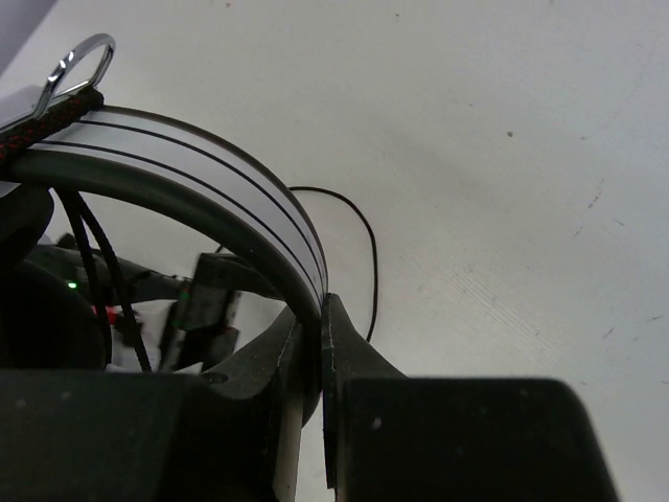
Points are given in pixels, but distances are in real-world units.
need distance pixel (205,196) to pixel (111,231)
Approximately 551mm.
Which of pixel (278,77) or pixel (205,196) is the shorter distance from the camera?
Pixel (205,196).
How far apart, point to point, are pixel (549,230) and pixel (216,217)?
Approximately 419mm.
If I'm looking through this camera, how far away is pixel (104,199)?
Approximately 578mm.
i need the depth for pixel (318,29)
Approximately 529mm.
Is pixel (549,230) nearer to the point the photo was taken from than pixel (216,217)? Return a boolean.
False
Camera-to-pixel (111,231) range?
Approximately 567mm.
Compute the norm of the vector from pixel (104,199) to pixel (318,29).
Approximately 377mm.
